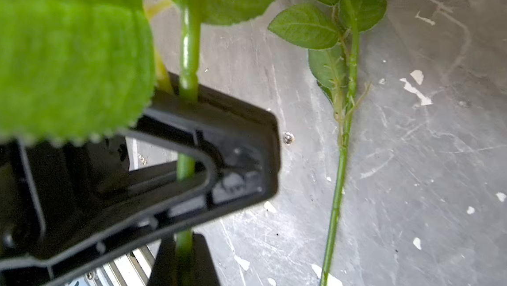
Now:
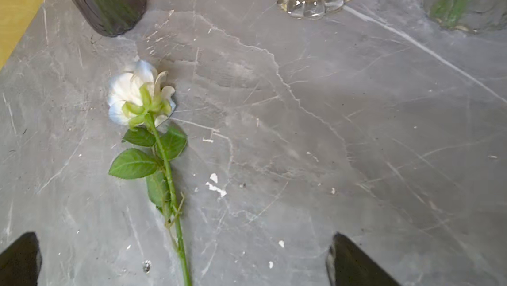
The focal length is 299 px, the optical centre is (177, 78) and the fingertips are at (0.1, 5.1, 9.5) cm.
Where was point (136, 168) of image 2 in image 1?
[311, 33]
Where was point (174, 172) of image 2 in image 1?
[358, 51]
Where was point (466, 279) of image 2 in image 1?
out of view
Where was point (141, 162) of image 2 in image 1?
[319, 27]
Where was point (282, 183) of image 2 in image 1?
out of view
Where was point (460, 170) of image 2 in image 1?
out of view
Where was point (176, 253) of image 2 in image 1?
[336, 145]
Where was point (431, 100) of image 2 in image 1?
out of view
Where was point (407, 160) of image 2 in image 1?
out of view
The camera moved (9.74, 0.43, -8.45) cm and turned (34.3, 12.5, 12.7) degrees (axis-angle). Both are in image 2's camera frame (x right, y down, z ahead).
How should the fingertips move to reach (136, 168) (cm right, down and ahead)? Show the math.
In image 1: (311, 33)
Lens distortion: small
Corrected for the turn = (311, 33) rotated by (-34.3, -12.5, -12.7) degrees = (251, 195)
Parallax in x = 251 - 136 = 115 px
Pixels from centre = 251 - 177 = 74 px
Depth = (focal length * move right - pixels from centre * move ahead) / parallax = (299 * 9.74 - 74 * (-8.45)) / 115 = (2912.26 - (-625.3)) / 115 = 3537.56 / 115 = 30.8 cm
Right of the camera ~ -4.2 cm
Down from the camera ~ 8.6 cm
From the fingertips = (right, down, depth) - fingertips = (-4.2, 8.6, 30.8) - (0.1, 5.1, 9.5) = (-4.3, 3.5, 21.3) cm
Would the fingertips close on that exact spot? no
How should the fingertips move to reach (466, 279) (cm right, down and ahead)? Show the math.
In image 1: out of view, so can't triangulate
Depth ~ 19.6 cm
Right of the camera ~ 19.0 cm
Down from the camera ~ 12.3 cm
From the fingertips = (right, down, depth) - fingertips = (19.0, 12.3, 19.6) - (0.1, 5.1, 9.5) = (18.9, 7.2, 10.1) cm
Would the fingertips close on that exact spot? no
